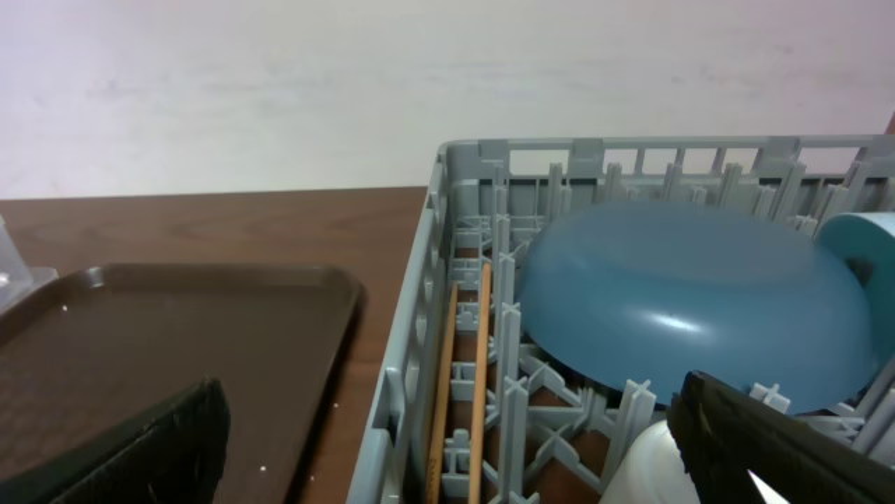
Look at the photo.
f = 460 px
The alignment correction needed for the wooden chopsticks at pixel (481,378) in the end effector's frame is 2.4 centimetres right and 12.7 centimetres down.
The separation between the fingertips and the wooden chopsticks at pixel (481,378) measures 20.7 centimetres.
